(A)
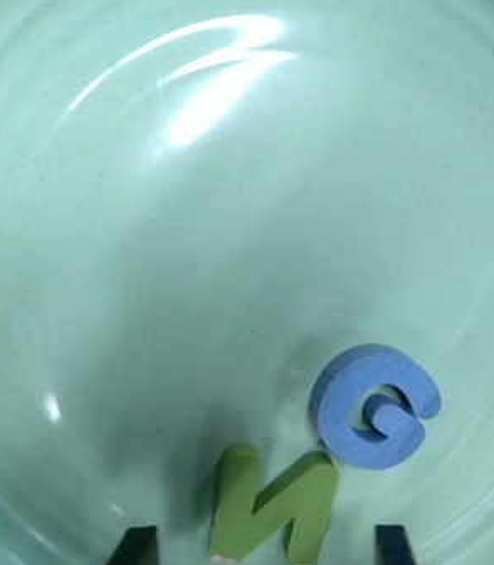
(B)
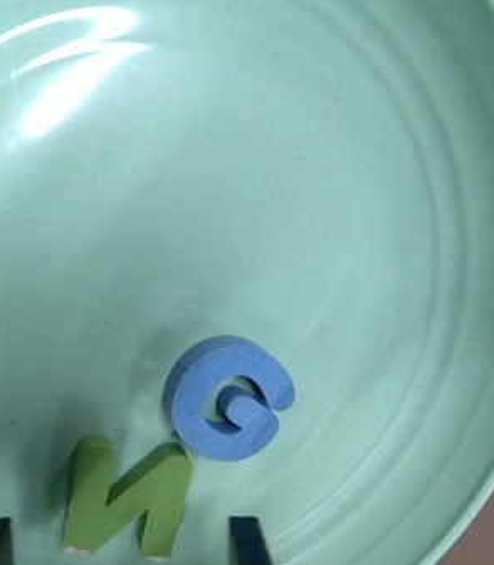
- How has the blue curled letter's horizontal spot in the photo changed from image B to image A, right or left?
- right
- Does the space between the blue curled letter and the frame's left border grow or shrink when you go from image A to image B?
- shrink
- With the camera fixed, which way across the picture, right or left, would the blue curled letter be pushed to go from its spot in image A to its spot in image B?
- left
